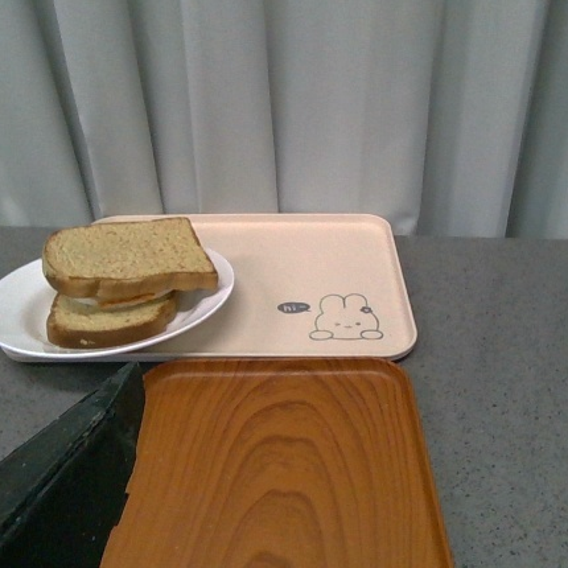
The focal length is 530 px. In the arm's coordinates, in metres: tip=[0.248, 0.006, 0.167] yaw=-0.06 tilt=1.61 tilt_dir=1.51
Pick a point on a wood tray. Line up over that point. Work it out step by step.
Wood tray: pixel (275, 461)
Where the gripper would land: below the picture
Offset right in the picture ≈ -0.038 m
Offset up in the picture ≈ 0.183 m
Picture right, in the arm's axes = (cos(yaw), sin(yaw)) = (cos(-0.06), sin(-0.06)) = (0.998, -0.060)
Picture up, in the arm's axes = (-sin(yaw), cos(yaw)) = (0.060, 0.998)
Move = offset right * picture right + offset up * picture up = -0.038 * (0.998, -0.060) + 0.183 * (0.060, 0.998) = (-0.027, 0.185) m
New position = tip + move = (0.248, 0.006) + (-0.027, 0.185) = (0.221, 0.191) m
Length of the move = sqrt((-0.027)^2 + 0.185^2) = 0.187 m
Already lined up (within 0.02 m)? 0.187 >= 0.02, so no
